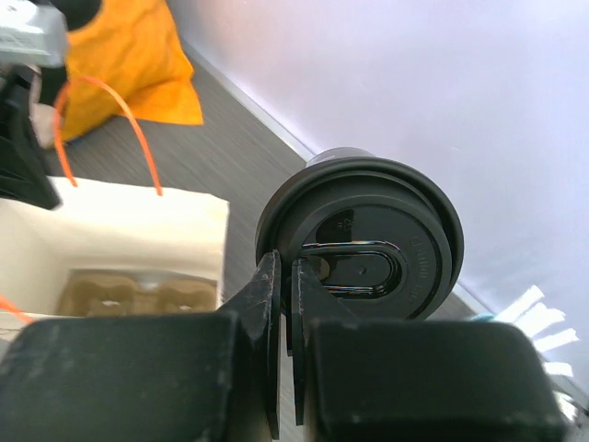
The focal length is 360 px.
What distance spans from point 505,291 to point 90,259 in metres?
0.651

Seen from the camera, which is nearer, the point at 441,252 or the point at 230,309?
the point at 230,309

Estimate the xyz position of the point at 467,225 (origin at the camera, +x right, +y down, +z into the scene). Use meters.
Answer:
(0.284, 0.008, 0.595)

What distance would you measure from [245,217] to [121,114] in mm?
304

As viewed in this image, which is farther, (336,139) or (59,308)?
(336,139)

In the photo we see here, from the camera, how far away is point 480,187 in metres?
0.534

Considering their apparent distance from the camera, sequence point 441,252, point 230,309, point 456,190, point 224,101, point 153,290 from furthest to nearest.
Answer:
point 224,101 > point 456,190 > point 153,290 > point 441,252 > point 230,309

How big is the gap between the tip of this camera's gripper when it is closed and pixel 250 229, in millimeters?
487

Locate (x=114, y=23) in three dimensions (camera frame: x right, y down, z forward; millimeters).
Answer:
(-278, -302, 546)

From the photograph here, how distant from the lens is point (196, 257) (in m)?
0.431

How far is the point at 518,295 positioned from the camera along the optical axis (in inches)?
24.08

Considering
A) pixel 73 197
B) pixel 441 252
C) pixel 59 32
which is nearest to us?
pixel 441 252

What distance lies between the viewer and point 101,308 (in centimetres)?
47.0

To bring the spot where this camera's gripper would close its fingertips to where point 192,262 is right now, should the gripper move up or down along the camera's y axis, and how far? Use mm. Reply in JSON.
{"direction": "down", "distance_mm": 34}

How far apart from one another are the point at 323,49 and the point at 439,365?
0.615 m

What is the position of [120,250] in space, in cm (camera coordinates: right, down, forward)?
(-20.5, 3.4, 41.8)

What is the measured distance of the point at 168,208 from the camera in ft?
1.161

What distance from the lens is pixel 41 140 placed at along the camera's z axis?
22.53 inches

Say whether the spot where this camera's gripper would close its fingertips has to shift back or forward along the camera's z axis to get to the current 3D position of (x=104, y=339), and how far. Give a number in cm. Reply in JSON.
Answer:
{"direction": "back", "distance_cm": 11.7}

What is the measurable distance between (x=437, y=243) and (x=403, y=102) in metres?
0.452

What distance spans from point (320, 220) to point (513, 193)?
0.478 metres

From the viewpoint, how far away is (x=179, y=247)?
1.342ft

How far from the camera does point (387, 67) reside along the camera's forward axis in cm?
51.8

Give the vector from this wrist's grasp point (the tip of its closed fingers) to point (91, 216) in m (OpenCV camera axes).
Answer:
(-0.203, -0.022, 0.210)

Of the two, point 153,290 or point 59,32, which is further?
point 153,290

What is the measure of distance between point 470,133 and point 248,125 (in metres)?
0.416

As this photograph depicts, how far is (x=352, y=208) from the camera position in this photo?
13.5 cm
